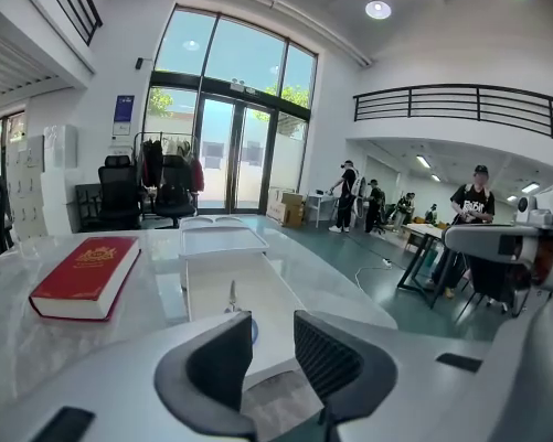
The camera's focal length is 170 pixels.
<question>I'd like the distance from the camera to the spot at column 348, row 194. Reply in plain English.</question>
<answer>The depth is 3.34 m.</answer>
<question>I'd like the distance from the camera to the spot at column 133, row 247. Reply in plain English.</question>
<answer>The depth is 0.35 m.</answer>
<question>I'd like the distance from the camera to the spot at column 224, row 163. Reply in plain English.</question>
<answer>The depth is 3.21 m.</answer>
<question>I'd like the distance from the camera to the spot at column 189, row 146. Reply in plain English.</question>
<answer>The depth is 2.46 m.</answer>
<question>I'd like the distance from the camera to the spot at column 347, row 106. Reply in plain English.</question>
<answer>The depth is 3.88 m.</answer>
